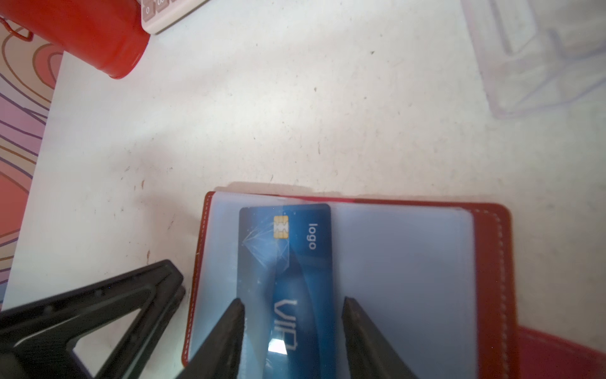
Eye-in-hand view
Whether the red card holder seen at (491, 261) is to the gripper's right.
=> yes
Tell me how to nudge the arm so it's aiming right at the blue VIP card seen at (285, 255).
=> 0.4 centimeters to the left, 1.2 centimeters up
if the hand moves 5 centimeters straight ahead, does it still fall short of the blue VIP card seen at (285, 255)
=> no
